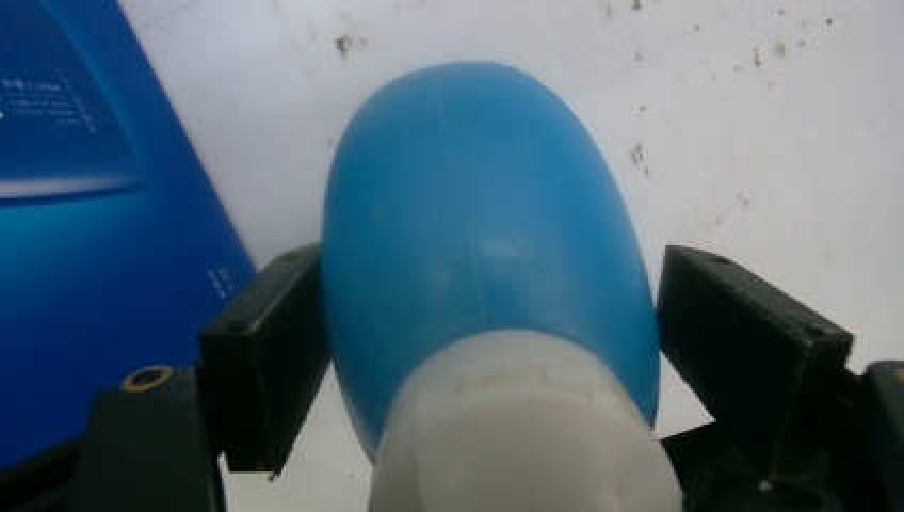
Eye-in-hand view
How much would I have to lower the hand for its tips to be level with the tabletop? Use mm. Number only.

119

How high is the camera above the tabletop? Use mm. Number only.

225

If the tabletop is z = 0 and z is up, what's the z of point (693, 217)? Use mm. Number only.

0

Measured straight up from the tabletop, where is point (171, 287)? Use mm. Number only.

63

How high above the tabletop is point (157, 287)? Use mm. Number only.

69

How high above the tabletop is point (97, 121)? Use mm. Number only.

56

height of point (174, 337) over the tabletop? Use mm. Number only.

74

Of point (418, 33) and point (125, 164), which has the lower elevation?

point (418, 33)

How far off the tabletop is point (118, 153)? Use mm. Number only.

54

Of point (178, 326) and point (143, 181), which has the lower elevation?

point (143, 181)

